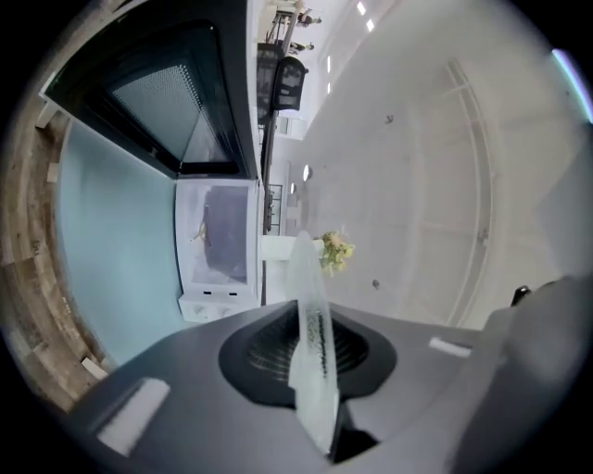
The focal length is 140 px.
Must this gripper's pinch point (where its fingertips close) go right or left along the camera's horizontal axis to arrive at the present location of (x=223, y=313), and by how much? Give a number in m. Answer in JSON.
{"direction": "left", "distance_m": 0.220}

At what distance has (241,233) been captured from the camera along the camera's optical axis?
0.36 meters

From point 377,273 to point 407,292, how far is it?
0.86 meters

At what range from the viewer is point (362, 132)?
2919mm

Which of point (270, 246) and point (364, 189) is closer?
point (270, 246)

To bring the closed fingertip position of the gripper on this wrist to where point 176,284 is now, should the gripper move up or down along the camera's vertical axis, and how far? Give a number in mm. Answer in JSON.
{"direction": "down", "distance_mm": 89}

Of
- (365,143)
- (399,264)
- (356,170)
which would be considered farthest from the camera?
(356,170)

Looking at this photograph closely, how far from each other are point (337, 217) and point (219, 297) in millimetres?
4506

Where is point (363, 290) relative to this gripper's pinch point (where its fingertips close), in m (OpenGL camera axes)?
(1.716, -1.409, -3.295)

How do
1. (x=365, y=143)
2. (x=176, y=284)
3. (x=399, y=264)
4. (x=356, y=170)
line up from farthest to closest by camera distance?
(x=356, y=170) > (x=365, y=143) > (x=399, y=264) > (x=176, y=284)

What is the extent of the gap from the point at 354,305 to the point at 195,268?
4307 mm

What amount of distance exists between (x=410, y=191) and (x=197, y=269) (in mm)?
3211

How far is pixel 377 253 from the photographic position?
3055 mm

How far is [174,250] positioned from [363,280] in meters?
3.92

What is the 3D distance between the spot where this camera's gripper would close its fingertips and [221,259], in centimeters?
34.5

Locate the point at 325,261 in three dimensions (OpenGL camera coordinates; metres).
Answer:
(0.103, -0.100, -0.530)

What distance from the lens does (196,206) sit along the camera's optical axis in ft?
1.08

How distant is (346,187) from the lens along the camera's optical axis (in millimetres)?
3997

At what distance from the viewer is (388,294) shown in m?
2.63

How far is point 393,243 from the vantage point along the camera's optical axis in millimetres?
2652

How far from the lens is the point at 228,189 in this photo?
338 millimetres

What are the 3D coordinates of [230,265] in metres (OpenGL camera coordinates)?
(-0.199, -0.085, -0.374)

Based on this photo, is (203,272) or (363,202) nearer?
(203,272)

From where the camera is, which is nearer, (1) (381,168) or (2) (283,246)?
(2) (283,246)

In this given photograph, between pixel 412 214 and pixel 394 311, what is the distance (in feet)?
6.66

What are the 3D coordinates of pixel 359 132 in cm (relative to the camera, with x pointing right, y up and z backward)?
(157.9, 268.5, -297.8)

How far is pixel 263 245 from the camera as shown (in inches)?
18.64
